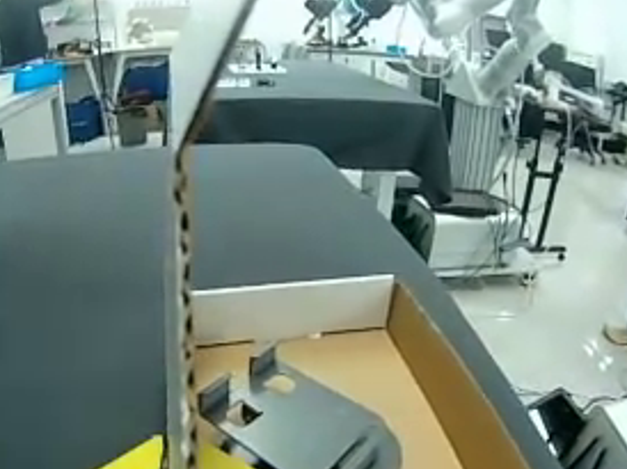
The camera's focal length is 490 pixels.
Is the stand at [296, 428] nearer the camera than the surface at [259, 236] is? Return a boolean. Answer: True
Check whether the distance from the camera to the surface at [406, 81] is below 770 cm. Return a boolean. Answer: True
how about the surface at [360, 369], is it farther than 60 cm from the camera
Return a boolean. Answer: False
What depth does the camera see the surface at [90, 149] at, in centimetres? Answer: 343.8 cm.
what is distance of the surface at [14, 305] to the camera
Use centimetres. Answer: 31.7 cm.
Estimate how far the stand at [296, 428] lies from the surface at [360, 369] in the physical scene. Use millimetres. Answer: 76 mm.
